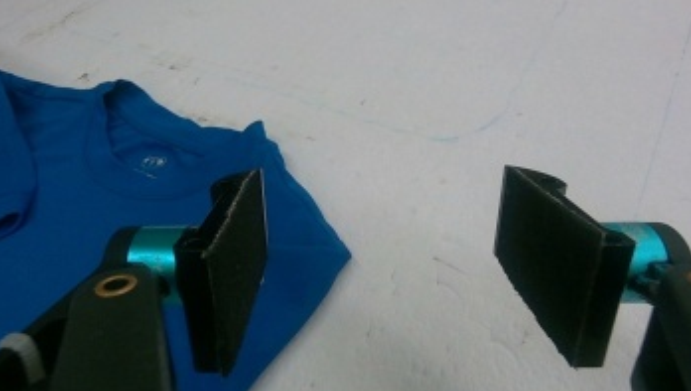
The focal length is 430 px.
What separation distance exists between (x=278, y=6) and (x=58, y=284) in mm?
256

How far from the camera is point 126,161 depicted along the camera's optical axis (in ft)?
0.828

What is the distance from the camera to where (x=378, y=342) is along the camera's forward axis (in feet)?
0.539

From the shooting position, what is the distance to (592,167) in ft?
0.654

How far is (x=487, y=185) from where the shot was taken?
202mm

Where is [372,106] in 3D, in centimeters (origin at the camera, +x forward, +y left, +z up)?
(25.1, -1.5, 5.2)

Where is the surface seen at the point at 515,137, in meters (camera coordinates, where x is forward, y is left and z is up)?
(0.218, -0.085, 0.029)

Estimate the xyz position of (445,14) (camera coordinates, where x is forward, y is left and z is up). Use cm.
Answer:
(30.0, -6.9, 12.5)

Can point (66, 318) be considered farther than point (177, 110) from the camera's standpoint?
No

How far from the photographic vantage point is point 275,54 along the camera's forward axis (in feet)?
0.993

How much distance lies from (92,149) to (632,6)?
13.59 inches

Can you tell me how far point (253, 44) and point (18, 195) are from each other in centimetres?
17.9

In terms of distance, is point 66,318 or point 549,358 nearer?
point 66,318

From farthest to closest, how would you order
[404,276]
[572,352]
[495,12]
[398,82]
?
[495,12] > [398,82] > [404,276] > [572,352]

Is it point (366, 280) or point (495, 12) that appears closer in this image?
point (366, 280)

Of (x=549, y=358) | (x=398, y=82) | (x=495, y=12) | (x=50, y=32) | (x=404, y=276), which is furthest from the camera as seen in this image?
(x=50, y=32)

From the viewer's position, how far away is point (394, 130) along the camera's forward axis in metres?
0.236

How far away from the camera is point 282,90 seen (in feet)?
0.901

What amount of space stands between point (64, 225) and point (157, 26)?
0.207 meters

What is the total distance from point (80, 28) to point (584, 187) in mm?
421

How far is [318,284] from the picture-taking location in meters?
0.174

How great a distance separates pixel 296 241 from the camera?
0.186 metres

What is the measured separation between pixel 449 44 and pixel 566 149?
10.9 centimetres
